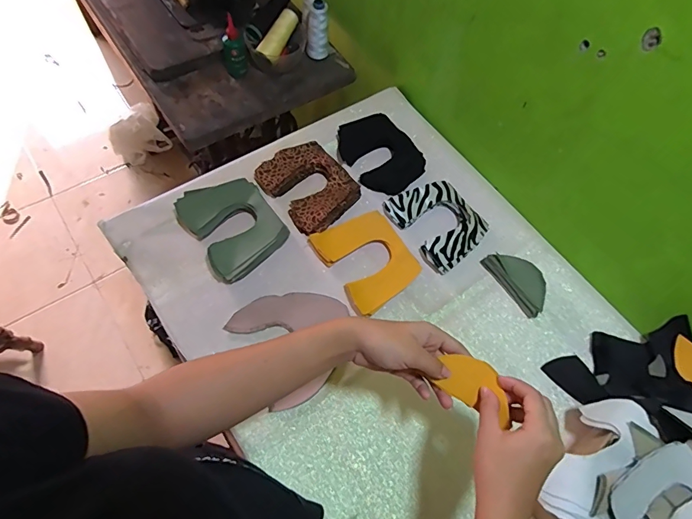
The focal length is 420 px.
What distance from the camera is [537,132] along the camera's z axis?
0.665 m

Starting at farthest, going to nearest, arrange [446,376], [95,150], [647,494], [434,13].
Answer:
1. [95,150]
2. [434,13]
3. [647,494]
4. [446,376]

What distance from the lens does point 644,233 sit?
1.948 ft

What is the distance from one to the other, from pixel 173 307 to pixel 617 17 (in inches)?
27.21

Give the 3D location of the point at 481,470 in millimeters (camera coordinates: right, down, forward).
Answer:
(117, 183, 369)

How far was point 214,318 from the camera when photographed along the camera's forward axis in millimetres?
633

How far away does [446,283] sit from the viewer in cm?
69.0

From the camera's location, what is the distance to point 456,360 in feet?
1.436

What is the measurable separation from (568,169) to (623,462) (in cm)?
40.7

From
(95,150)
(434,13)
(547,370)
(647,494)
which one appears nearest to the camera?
(647,494)

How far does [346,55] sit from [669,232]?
709 millimetres

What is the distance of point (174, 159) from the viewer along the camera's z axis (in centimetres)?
169.6

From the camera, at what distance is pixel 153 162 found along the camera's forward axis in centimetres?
166.7

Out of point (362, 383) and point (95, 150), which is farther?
point (95, 150)

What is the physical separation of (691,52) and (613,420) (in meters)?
0.419

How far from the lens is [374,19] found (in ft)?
2.808

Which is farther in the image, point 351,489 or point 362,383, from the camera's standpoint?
point 362,383

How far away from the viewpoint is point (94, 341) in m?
1.326

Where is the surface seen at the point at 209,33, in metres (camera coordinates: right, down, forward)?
(-0.293, -0.482, 0.907)

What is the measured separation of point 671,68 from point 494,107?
274 mm

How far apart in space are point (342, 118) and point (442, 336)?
535 mm

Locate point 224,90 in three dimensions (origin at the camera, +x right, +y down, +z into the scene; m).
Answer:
(-0.250, -0.347, 0.873)
